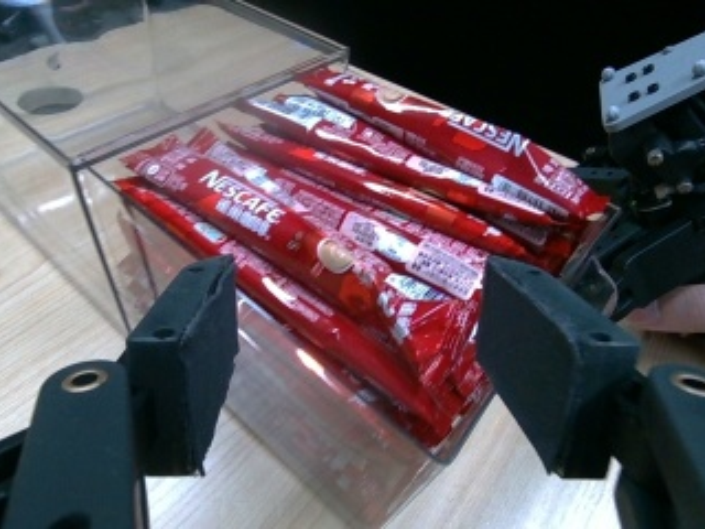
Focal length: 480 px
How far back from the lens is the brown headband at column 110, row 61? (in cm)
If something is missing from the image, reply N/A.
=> N/A
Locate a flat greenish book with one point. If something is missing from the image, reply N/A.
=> N/A
Find any packets and give the pixel. If something is missing from the image, reply N/A.
=> column 331, row 241
distance camera the box at column 111, row 208
(in cm)
If something is missing from the image, reply N/A.
=> Its depth is about 17.5 centimetres.
